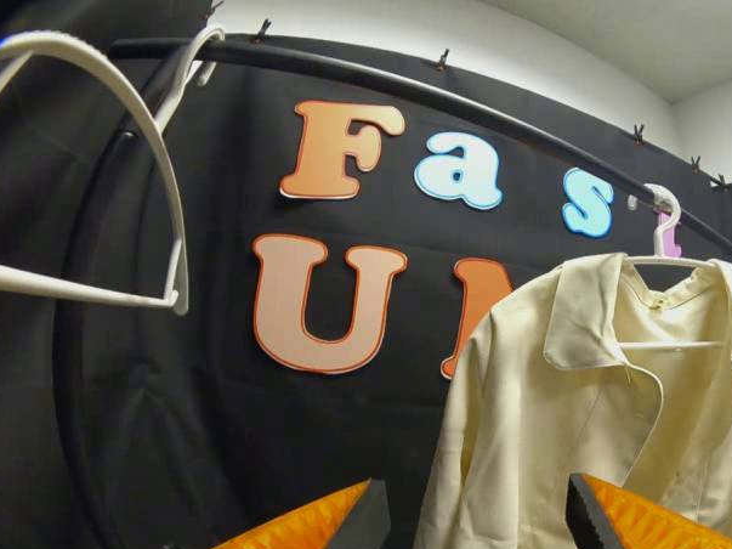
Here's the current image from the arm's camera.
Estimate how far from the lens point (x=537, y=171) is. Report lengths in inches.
37.7 inches
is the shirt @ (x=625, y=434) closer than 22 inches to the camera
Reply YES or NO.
YES
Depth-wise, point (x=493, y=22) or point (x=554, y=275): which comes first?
Point (x=554, y=275)
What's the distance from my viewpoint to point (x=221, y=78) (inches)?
36.7 inches
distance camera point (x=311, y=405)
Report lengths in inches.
31.3 inches
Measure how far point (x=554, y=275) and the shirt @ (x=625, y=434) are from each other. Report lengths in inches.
7.6 inches
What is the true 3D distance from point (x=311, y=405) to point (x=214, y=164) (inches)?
26.8 inches
